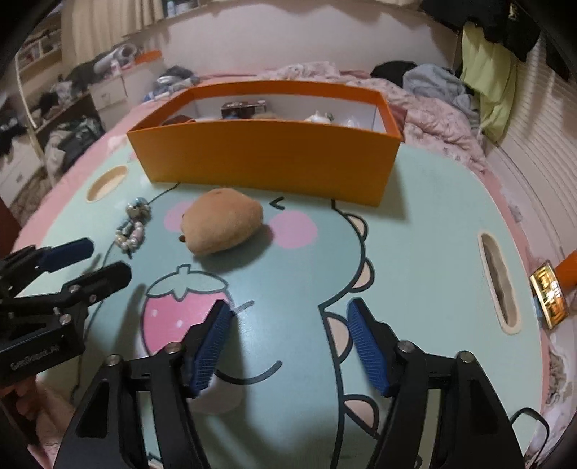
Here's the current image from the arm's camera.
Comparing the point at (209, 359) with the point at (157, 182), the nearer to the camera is the point at (209, 359).
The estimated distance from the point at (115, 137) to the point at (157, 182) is 25.1 centimetres.
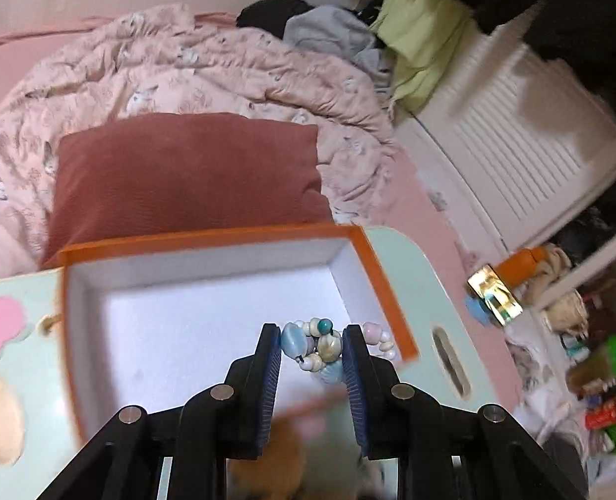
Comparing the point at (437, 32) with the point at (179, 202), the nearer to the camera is the point at (179, 202).
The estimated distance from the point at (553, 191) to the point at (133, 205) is 82.7 centimetres.
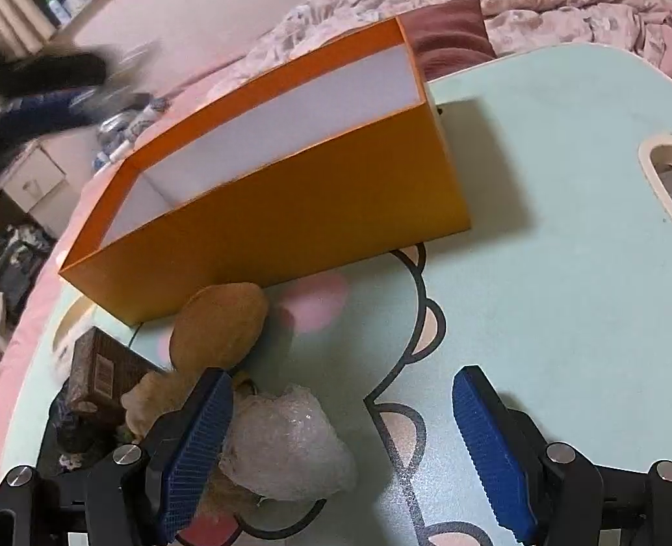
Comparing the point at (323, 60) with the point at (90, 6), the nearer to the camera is the point at (323, 60).
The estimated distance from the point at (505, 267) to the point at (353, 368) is 7.5 centimetres.
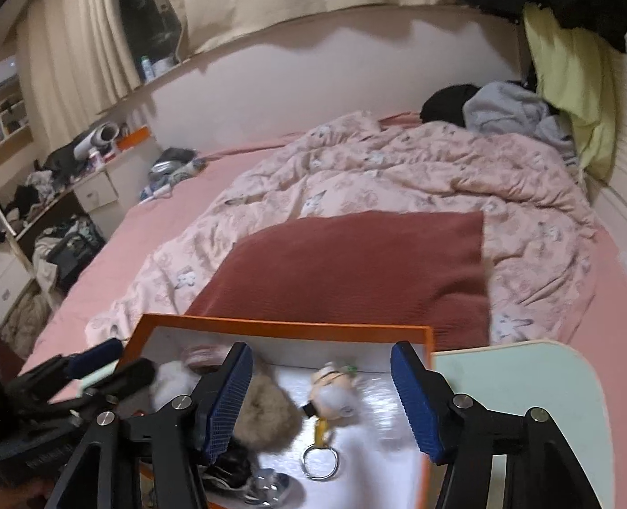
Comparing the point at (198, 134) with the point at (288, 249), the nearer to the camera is the point at (288, 249).
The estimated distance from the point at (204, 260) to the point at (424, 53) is 110.4 centimetres.
